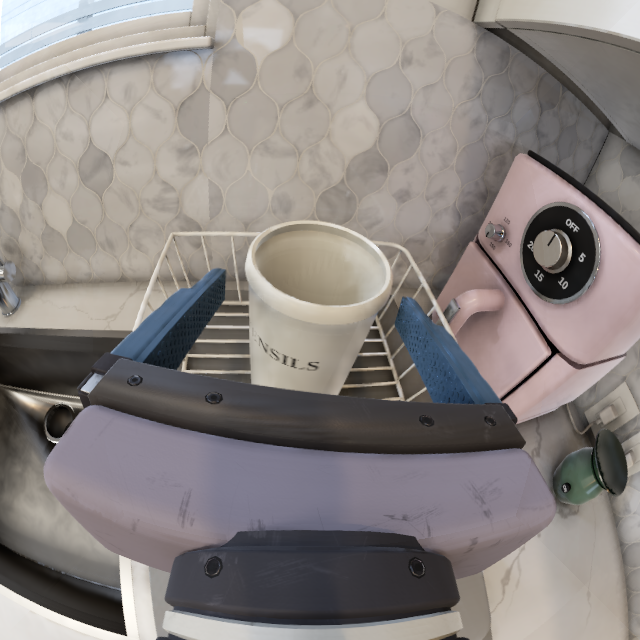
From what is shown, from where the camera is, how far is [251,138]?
0.30 metres

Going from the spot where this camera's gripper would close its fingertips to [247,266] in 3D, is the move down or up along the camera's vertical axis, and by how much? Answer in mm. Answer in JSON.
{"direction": "up", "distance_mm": 20}

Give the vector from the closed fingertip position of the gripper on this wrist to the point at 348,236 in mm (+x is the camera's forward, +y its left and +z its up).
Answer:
(36, -30, 56)

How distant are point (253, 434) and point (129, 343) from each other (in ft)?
0.24

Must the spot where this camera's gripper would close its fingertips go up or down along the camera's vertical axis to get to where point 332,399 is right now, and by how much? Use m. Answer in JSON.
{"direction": "down", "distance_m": 0.038}

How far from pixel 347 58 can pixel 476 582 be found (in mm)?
588

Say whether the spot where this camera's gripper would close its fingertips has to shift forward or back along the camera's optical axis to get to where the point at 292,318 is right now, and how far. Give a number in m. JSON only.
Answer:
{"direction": "back", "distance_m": 0.028}

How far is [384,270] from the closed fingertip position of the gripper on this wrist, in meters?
0.06

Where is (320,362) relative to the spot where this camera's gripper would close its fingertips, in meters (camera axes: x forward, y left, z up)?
(0.010, -0.005, -0.048)

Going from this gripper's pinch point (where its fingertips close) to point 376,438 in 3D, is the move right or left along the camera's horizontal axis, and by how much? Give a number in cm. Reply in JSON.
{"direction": "right", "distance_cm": 1.9}

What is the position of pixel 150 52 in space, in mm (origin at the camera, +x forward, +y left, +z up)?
(179, 186, 293)

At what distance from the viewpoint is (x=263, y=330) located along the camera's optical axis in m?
0.21

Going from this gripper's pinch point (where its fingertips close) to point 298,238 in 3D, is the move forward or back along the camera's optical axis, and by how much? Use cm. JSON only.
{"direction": "forward", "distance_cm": 3.9}

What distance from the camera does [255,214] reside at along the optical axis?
38.8 cm

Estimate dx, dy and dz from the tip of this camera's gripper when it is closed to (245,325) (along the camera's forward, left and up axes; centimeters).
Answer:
(20.2, 10.3, -2.4)

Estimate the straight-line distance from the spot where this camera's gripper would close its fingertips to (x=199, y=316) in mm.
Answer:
84

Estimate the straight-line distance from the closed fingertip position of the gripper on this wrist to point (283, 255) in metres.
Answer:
0.07

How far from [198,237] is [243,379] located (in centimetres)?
22.3

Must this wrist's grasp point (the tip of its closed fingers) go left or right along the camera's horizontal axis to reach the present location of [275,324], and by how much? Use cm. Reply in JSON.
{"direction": "left", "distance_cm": 2.5}

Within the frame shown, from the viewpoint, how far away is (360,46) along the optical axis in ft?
0.74
